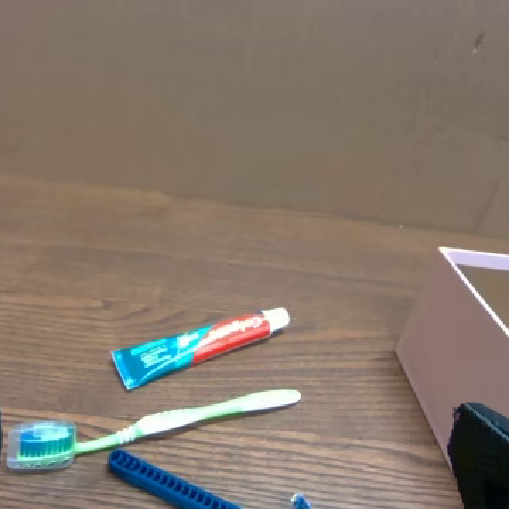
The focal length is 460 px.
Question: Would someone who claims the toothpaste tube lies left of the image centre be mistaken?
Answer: No

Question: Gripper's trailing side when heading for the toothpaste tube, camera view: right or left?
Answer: Right

